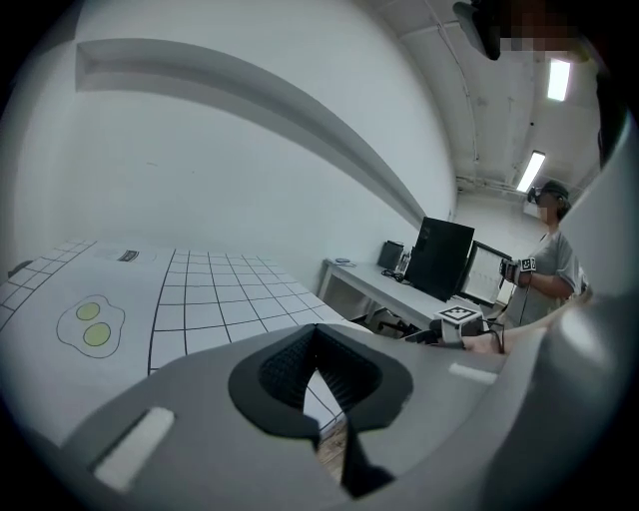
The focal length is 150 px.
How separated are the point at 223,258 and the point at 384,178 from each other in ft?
3.785

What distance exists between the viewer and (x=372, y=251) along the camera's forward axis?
51.59 inches

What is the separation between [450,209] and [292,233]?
3703 millimetres

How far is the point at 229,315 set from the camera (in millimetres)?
242

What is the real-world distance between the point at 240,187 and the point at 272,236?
10.41 inches

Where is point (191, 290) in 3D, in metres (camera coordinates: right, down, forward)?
(-0.274, 0.079, 0.260)

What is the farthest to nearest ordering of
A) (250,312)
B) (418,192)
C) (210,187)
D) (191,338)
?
(418,192) > (210,187) > (250,312) > (191,338)

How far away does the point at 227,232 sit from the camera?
0.572m

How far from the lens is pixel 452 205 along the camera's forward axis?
8.858ft

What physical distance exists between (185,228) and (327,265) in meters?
0.818

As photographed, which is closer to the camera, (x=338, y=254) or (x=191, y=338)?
(x=191, y=338)

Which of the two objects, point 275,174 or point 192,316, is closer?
point 192,316

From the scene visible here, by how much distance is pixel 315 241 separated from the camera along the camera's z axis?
2.882 ft

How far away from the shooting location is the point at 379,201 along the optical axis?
1133 millimetres

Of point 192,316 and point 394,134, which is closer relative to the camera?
point 192,316

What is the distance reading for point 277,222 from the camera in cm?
69.8

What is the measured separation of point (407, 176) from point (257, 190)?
1179mm

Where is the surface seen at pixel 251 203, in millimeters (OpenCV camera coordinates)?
(-292, -219, 594)

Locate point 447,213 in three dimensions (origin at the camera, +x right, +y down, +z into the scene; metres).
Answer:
(2.648, -0.851, 2.507)

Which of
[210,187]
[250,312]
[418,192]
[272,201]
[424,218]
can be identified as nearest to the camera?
[250,312]

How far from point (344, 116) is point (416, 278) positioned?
104.5cm

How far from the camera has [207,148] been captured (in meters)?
0.412

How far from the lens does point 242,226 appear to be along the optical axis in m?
0.605
